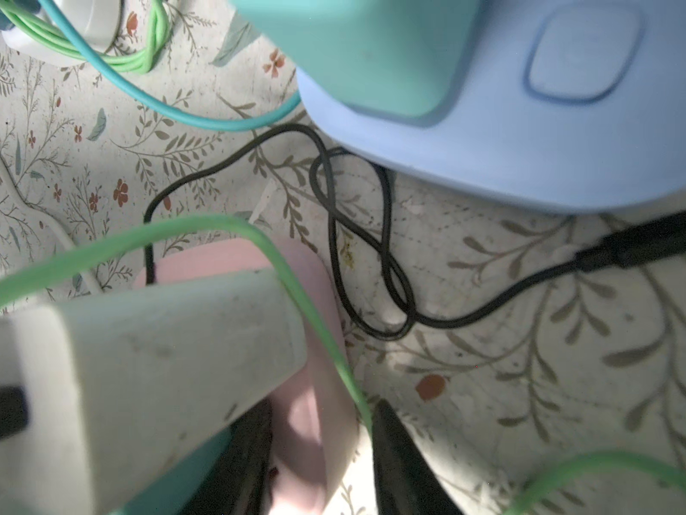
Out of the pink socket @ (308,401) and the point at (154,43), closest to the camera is the pink socket @ (308,401).
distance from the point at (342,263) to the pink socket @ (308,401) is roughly 5 cm
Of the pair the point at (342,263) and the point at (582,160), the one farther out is the point at (342,263).
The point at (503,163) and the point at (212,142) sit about 13 cm from each other.
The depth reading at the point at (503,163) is 6 cm.
